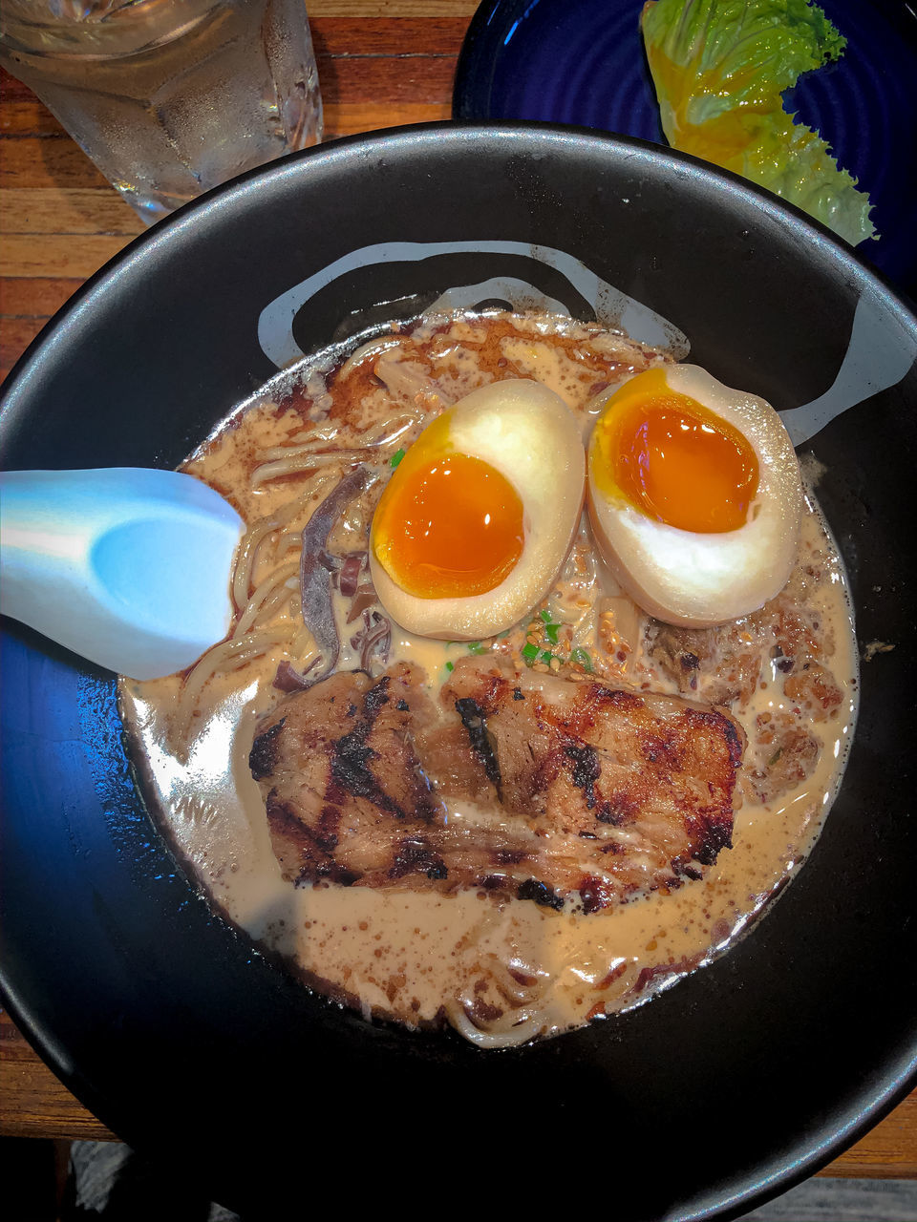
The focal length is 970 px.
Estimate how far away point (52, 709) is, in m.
0.209
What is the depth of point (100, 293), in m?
0.190
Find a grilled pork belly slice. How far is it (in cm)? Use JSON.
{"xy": [496, 786], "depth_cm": 21.2}
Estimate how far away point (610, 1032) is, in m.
0.211
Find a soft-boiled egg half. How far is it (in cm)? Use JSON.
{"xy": [693, 495], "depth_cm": 20.5}
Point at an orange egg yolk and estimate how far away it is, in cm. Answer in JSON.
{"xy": [673, 457], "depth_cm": 20.5}
